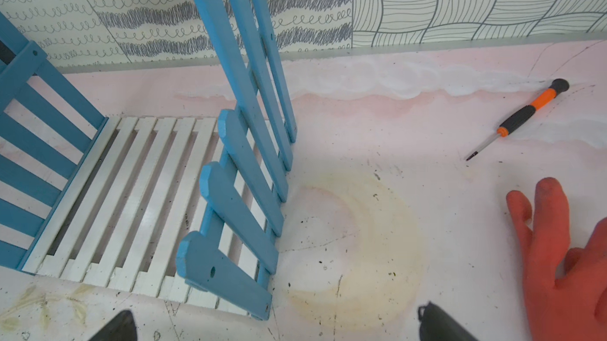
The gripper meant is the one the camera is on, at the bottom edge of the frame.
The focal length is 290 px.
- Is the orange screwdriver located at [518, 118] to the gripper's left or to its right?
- right
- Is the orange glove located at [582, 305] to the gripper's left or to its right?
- right
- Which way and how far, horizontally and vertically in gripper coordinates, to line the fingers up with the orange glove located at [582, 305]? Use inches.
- 9 inches right / 4 inches down
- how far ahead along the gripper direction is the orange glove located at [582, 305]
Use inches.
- 3 inches
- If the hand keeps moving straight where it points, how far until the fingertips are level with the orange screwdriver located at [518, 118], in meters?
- 0.23 meters
